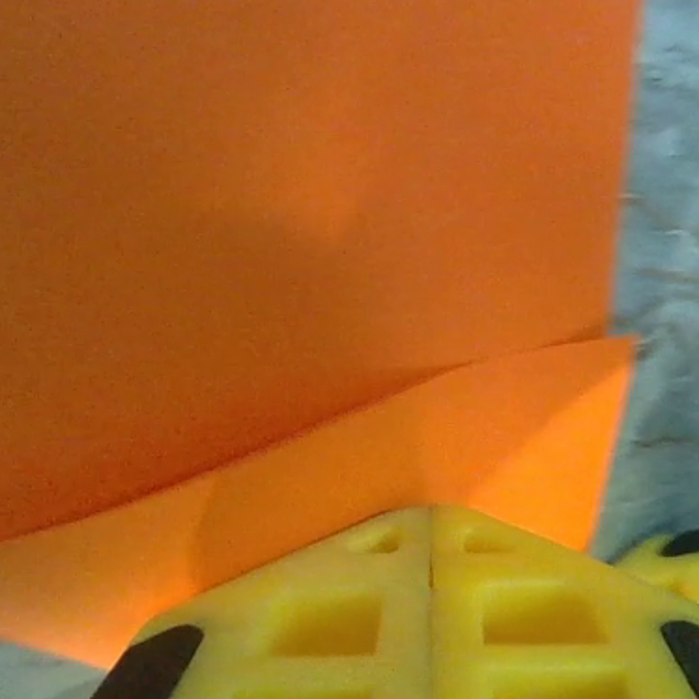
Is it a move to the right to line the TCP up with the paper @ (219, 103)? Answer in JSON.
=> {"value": false}
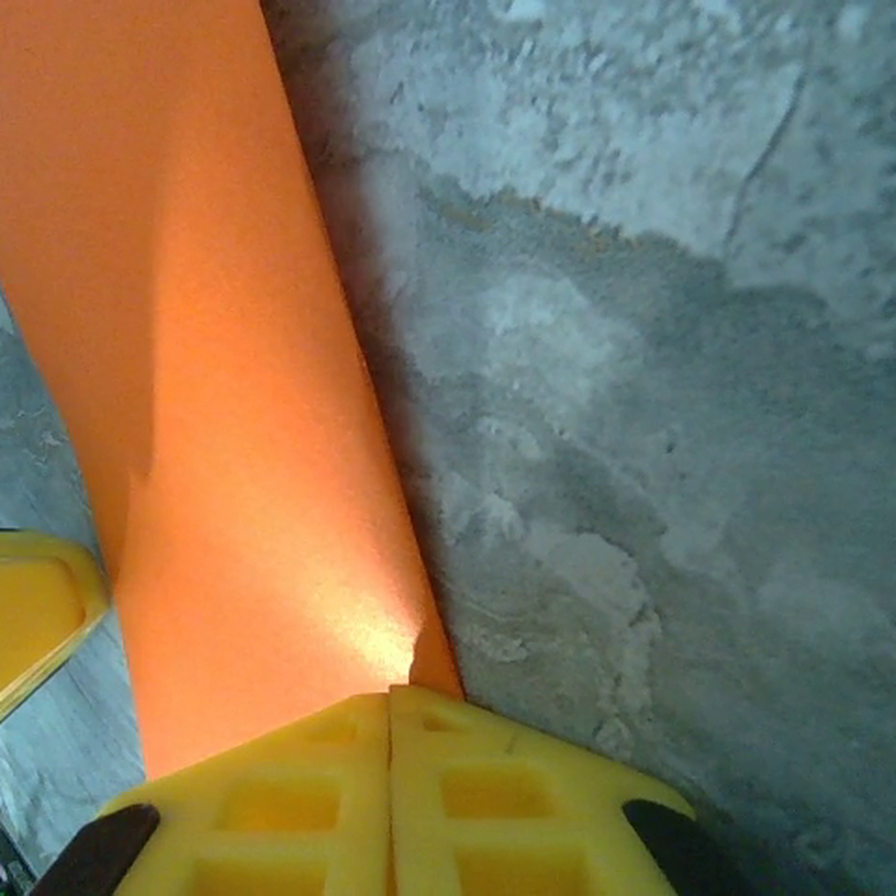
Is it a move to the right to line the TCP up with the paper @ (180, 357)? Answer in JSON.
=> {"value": false}
